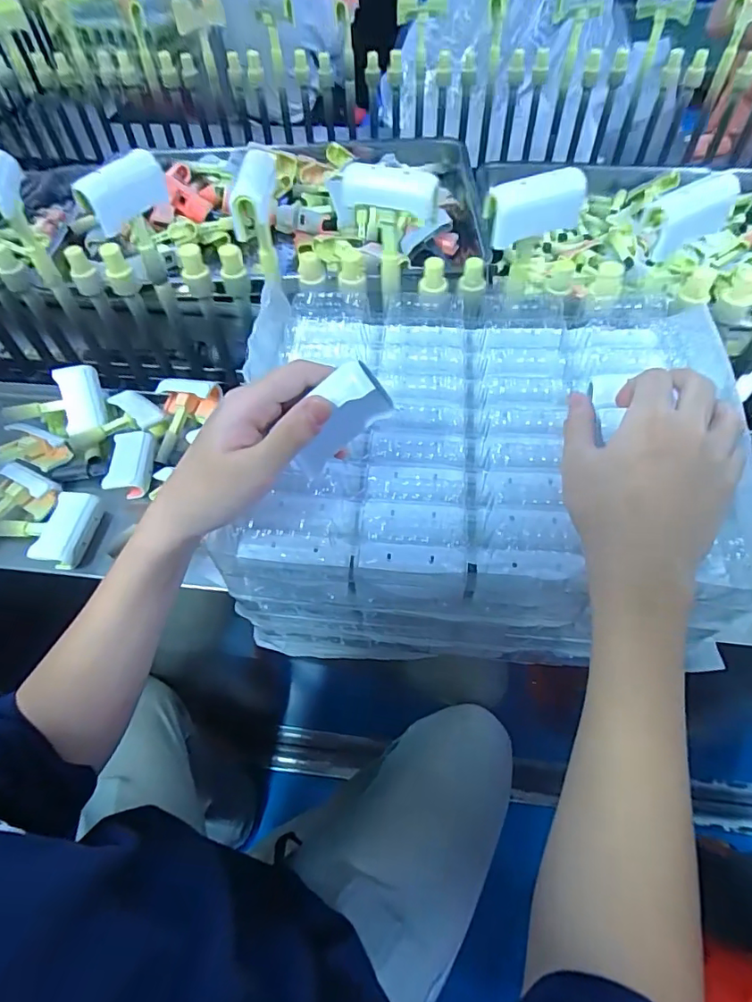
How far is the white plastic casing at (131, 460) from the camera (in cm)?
54.6
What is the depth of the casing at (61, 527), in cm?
50.1
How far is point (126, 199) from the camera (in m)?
0.412
